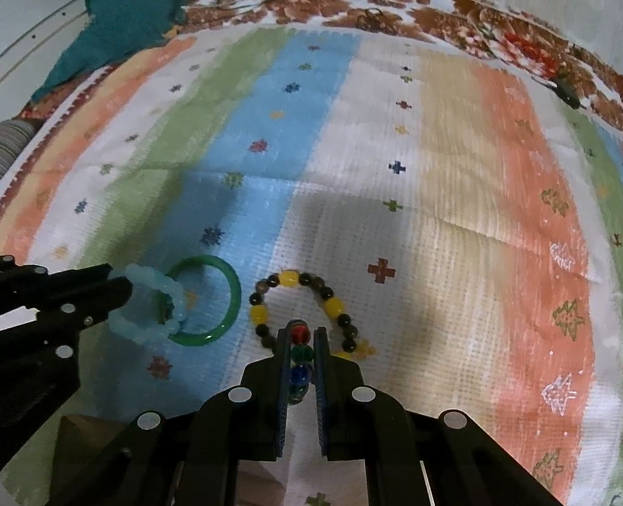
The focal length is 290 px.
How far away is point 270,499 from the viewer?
0.123 meters

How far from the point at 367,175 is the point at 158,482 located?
0.260 m

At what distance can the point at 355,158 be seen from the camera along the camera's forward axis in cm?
26.9

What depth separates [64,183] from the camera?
11.41 inches

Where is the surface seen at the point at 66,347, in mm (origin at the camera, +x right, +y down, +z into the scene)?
(-93, 34, 78)

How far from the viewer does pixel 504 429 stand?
0.153 meters

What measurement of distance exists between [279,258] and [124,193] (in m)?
0.195

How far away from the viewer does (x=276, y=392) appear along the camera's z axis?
0.079 m

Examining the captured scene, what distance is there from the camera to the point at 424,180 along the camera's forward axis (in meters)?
0.252

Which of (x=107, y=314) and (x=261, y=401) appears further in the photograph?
(x=107, y=314)

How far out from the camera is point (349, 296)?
0.676ft

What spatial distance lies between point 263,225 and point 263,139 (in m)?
0.112

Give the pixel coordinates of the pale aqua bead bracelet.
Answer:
(149, 308)

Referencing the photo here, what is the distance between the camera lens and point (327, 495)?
0.141 m

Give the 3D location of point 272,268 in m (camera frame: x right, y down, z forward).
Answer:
(-0.029, 0.012, 0.220)

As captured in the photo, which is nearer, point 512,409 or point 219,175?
point 512,409

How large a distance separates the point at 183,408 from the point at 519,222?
0.327 metres

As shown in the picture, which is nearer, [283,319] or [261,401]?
[261,401]
